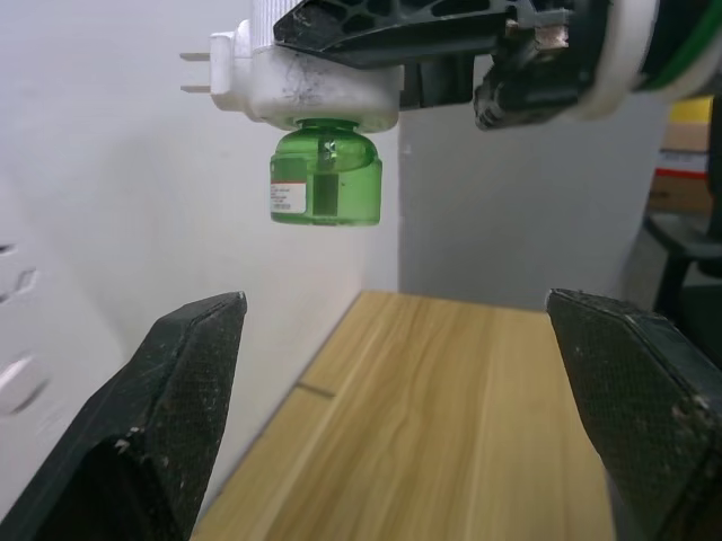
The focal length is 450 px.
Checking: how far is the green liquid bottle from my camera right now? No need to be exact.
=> about 14cm
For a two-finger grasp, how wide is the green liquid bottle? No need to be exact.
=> about 4cm
